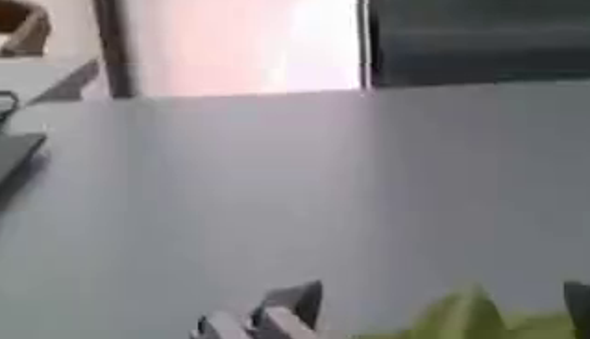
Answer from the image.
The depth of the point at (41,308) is 0.32m.
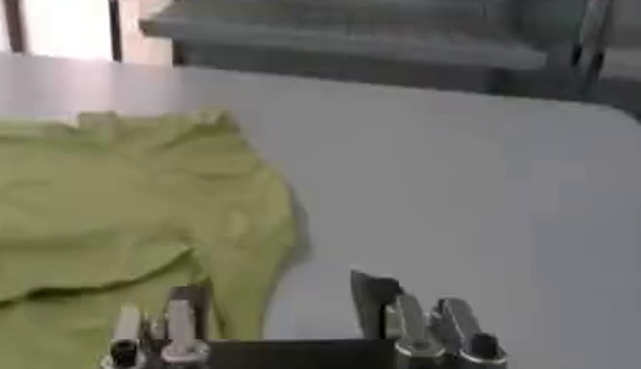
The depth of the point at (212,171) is 0.45m.
